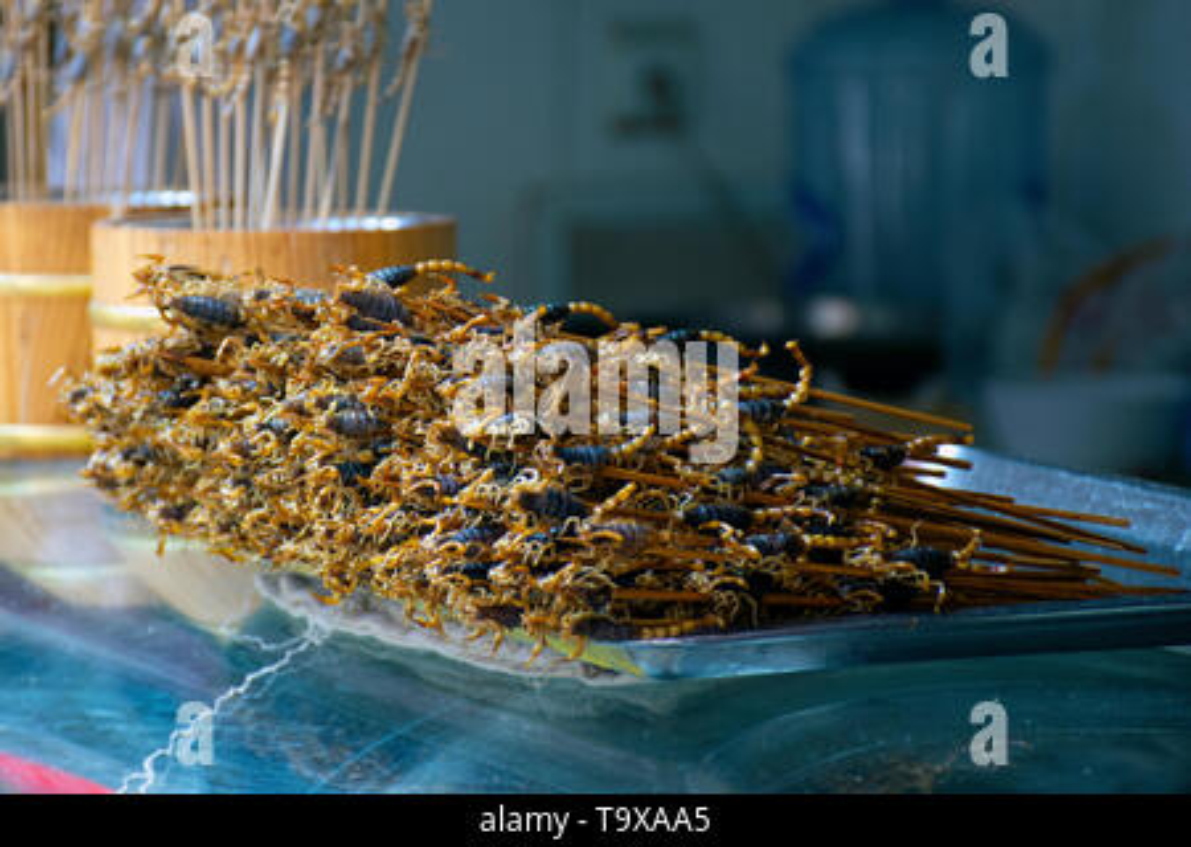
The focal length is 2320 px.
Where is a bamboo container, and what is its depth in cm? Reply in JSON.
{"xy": [247, 255], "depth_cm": 76.1}
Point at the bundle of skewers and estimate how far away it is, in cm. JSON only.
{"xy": [543, 498], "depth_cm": 56.1}
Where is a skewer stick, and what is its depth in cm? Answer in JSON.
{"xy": [398, 136], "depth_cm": 83.7}
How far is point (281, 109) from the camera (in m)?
0.781
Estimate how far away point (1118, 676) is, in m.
0.602
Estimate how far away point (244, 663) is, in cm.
62.0
